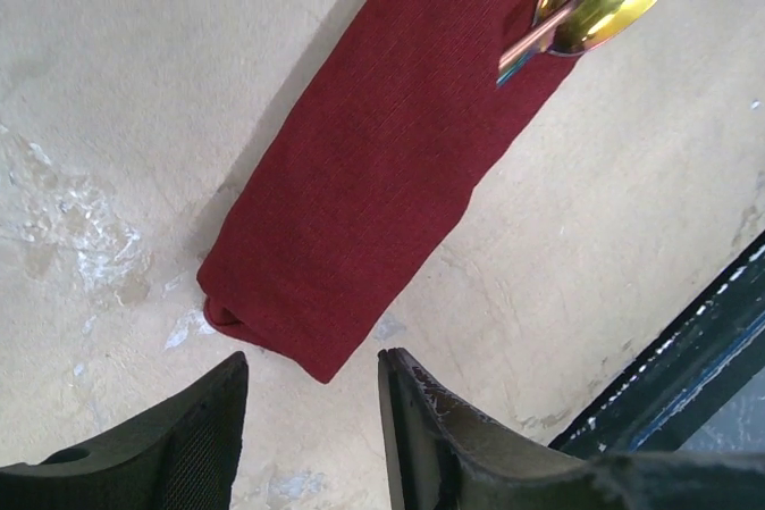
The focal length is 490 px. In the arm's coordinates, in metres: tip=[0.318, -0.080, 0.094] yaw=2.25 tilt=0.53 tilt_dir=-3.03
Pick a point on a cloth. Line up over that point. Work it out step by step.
Cloth: pixel (401, 125)
Spot straight below the gripper: (282, 283)
Gap right in the image ≈ 0.049 m
Gap up in the image ≈ 0.062 m
Image right, in the arm's axes = (cos(yaw), sin(yaw)) = (cos(2.25), sin(2.25)) = (-0.628, 0.778)
Image up, in the arm's axes = (-sin(yaw), cos(yaw)) = (-0.778, -0.628)
Move = gap right * image right + gap up * image up = 0.049 * (-0.628, 0.778) + 0.062 * (-0.778, -0.628) = (-0.079, -0.001) m
Target = tip + move = (0.318, -0.080) + (-0.079, -0.001) = (0.239, -0.081) m
Length of the move = sqrt((-0.079)^2 + (-0.001)^2) = 0.079 m
Lined up already (within 0.02 m)? 0.079 >= 0.02, so no
